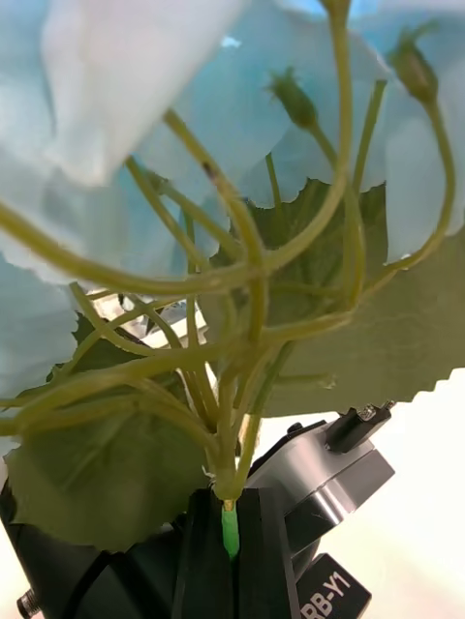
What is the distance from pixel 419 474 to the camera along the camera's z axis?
347 millimetres

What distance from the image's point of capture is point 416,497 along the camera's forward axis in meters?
0.332

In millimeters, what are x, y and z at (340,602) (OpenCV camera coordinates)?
(43, 111, 144)

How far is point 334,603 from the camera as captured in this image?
0.468ft

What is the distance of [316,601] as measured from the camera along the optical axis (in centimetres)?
14.1

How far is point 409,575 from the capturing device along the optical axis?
0.943 ft

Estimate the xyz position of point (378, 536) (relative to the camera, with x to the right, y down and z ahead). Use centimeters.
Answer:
(12.6, 18.9, 31.5)

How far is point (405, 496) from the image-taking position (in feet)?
1.098

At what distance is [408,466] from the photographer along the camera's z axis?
1.166ft

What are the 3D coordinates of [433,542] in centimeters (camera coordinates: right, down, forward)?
(16.5, 18.5, 30.1)

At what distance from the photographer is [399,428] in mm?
391

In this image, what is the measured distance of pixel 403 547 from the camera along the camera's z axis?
0.996 ft
